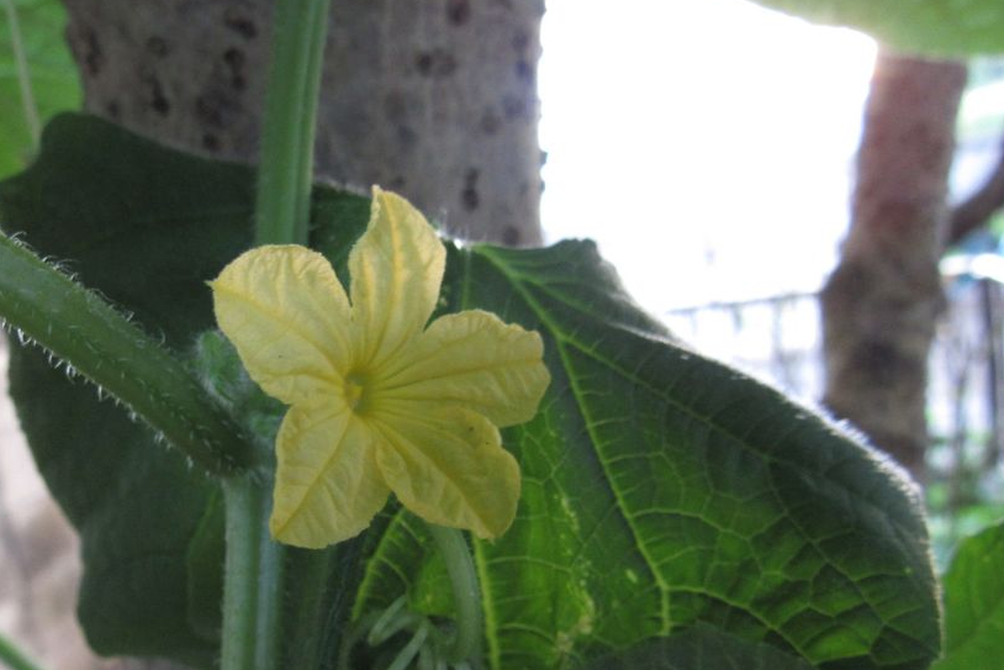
**how far the spot at pixel <130, 30> from the yellow flower near <381, 381>
Round it.**
0.08 m

**how far the spot at pixel <98, 479> from the large green leaf near <607, 464>
Round it.**
0.06 m

**how far the spot at pixel <110, 53> from the spot at pixel <394, 164>
Round it.**
0.04 m

**Compare the yellow flower near <381, 381> with the large green leaf near <607, 464>: which one is closer to the camera?**
The yellow flower

